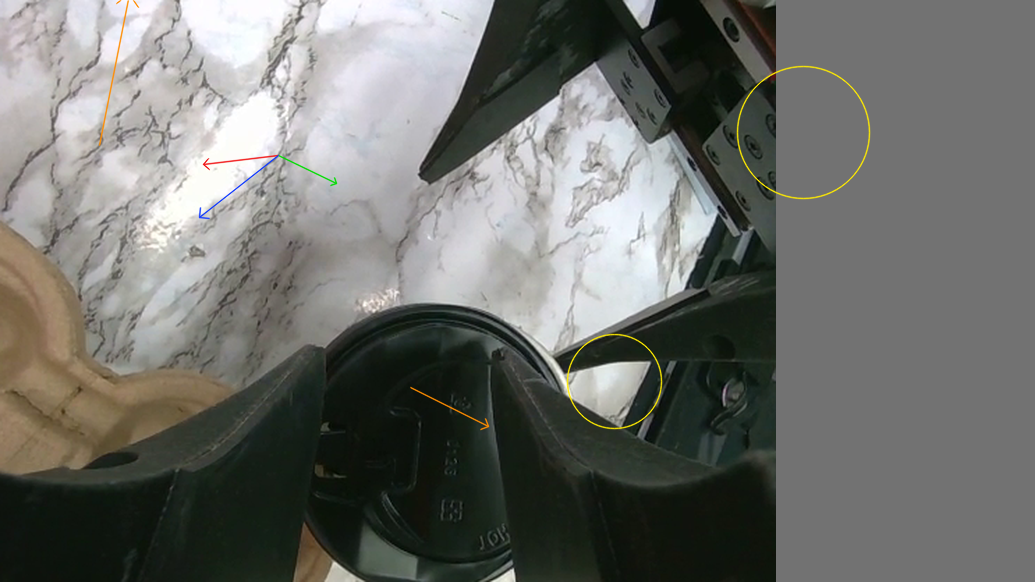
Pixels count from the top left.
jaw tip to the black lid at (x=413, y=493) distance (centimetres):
3.9
